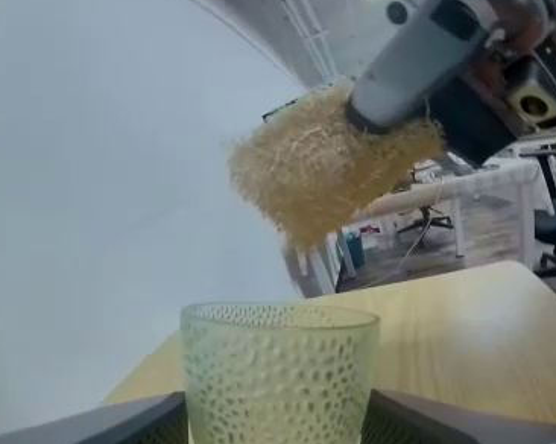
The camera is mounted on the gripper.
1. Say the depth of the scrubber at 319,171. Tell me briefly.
The distance from the camera to the scrubber at 319,171 is 0.108 metres.
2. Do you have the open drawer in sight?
No
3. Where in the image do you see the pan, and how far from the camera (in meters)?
I can't spot any pan.
